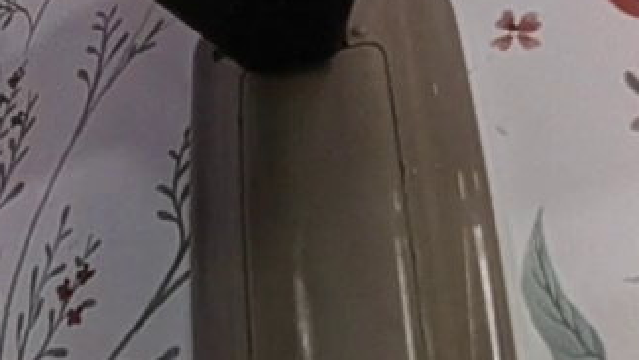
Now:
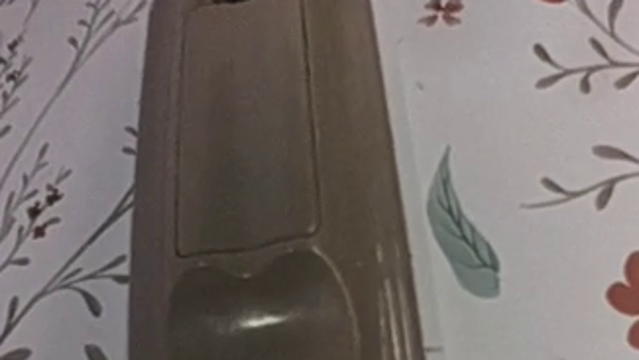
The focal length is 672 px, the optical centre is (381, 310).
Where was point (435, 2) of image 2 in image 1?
[508, 19]
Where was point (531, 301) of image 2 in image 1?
out of view
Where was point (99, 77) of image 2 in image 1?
[119, 121]
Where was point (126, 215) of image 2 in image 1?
[174, 298]
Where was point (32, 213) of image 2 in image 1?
[62, 293]
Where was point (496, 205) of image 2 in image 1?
[598, 280]
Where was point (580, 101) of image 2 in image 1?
out of view
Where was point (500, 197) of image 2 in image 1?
[602, 270]
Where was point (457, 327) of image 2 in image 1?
out of view
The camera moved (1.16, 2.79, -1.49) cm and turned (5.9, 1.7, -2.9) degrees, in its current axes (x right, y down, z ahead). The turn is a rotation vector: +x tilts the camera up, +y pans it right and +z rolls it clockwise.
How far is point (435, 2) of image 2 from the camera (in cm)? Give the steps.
Match in image 1: (508, 19)
Lens distortion: too large to triangulate
Depth: about 14.5 cm
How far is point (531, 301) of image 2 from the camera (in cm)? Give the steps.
Match in image 1: out of view, so can't triangulate
Depth: about 11.7 cm
